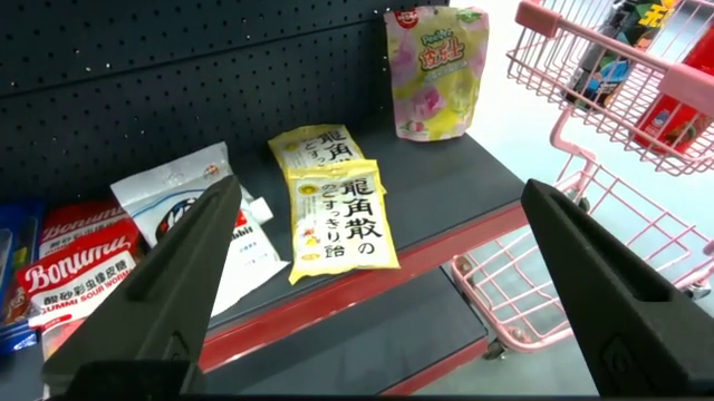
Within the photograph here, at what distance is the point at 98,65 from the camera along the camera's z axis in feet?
1.434

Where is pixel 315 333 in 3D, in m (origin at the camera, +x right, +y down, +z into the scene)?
(-0.086, 0.272, 0.793)

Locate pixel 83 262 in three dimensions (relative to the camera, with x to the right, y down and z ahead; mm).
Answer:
(-306, 61, 410)

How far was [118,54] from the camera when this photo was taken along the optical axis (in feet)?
1.443

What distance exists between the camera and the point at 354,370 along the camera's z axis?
2.454 ft

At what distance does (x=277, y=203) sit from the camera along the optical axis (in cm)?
51.8

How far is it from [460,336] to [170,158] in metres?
0.671

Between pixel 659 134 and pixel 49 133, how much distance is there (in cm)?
75.4

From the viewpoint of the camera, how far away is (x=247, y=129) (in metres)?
0.585

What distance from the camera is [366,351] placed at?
2.530 ft

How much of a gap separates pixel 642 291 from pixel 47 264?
1.727 ft

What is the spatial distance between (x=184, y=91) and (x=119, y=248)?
0.750ft

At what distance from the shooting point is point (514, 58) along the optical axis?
0.541 metres

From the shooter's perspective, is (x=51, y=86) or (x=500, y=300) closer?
(x=51, y=86)

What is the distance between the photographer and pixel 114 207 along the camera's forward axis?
0.513 metres

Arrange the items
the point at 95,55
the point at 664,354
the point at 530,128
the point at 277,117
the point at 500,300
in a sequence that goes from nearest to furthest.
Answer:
the point at 664,354 < the point at 95,55 < the point at 277,117 < the point at 500,300 < the point at 530,128

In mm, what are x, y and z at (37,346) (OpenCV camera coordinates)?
(-332, 145, 383)

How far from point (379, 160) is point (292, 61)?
20.0cm

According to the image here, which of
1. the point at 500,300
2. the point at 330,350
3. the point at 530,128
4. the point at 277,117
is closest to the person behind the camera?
the point at 277,117

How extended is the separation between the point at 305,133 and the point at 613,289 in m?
0.568

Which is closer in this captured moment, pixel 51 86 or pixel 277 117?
pixel 51 86

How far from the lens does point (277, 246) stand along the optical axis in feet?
1.526

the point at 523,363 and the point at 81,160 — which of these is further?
the point at 523,363
